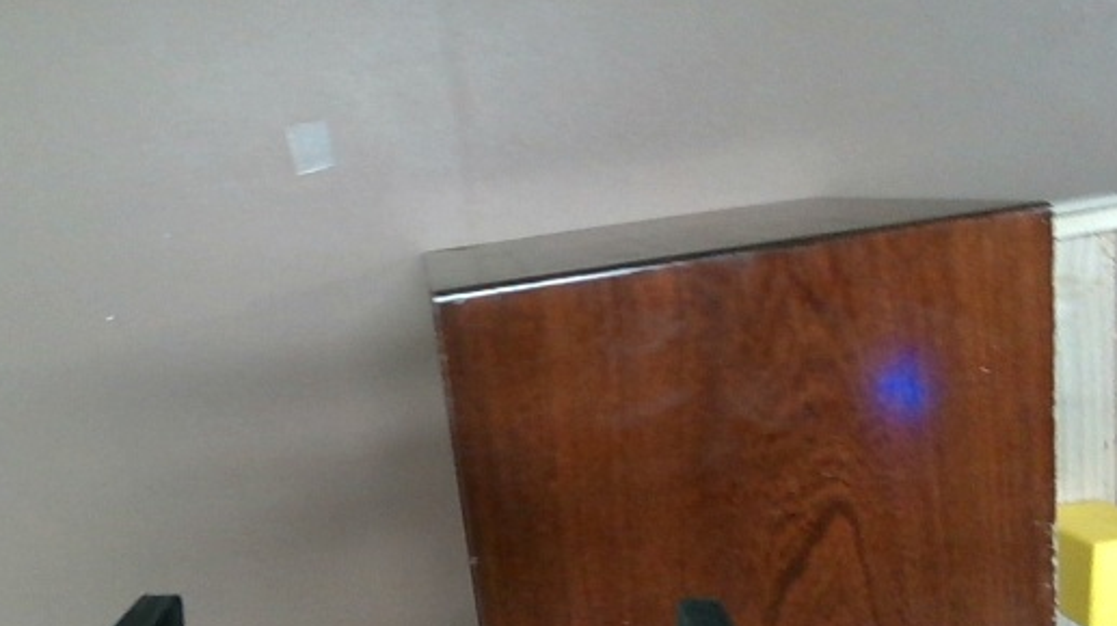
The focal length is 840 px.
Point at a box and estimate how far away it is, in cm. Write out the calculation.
Pixel: (755, 501)
Endpoints: (469, 557), (1055, 475)
Size in pixels = sqrt((1055 - 469)**2 + (557 - 475)**2) = 592 px
True size ~ 25.6 cm
Depth = focal length * true size / size in pixels = 840 * 25.6 / 592 = 36.3 cm
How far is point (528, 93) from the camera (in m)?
0.521
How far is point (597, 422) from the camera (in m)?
0.339
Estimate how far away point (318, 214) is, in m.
0.525
